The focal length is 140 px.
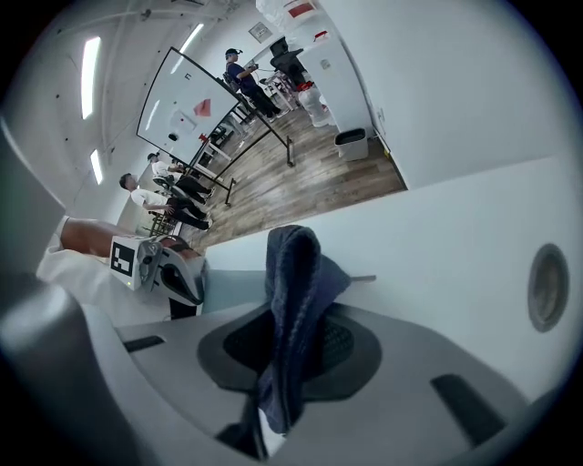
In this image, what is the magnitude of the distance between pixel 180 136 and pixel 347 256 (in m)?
2.077

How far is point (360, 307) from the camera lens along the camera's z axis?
8.7 centimetres

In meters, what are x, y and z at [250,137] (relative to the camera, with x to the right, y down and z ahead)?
(-0.813, -1.824, 2.361)

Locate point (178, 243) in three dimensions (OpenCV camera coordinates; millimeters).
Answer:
(-240, 28, 244)

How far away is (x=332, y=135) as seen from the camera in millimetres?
1224

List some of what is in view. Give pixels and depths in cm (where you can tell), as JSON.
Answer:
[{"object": "wood floor", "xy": [301, 178], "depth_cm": 128.4}, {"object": "whiteboard", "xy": [186, 105]}, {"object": "dark blue cloth", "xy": [289, 301]}]

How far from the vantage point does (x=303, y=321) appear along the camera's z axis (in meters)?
0.077

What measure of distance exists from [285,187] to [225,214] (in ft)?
3.680

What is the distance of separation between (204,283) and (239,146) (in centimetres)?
314.0

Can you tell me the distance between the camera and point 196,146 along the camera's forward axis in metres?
1.334

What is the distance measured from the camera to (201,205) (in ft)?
8.177

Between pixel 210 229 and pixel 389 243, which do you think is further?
pixel 210 229

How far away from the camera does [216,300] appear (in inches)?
7.16

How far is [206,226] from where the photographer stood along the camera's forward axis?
6.850 feet

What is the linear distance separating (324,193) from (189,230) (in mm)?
3344

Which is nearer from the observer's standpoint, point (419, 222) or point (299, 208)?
point (419, 222)

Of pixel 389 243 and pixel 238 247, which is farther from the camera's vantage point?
pixel 238 247

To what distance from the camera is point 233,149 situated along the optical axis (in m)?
2.706
